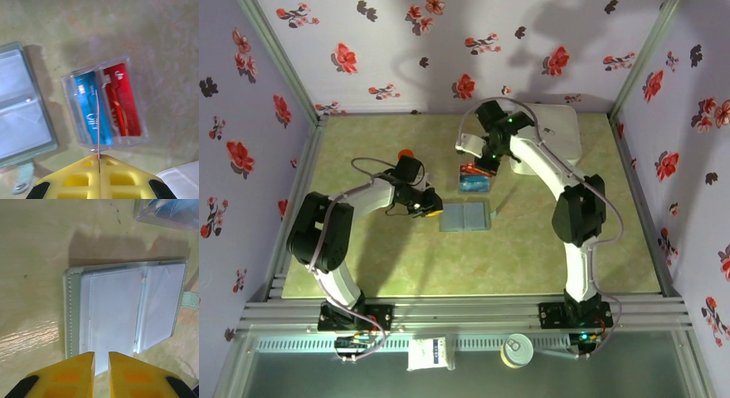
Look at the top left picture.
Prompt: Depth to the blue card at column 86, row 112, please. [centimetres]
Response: 21.2

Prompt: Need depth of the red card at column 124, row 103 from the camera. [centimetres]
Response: 19.3

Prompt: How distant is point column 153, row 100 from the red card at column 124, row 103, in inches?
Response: 3.3

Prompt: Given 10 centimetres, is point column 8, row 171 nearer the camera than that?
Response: No

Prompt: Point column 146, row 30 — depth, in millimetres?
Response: 245

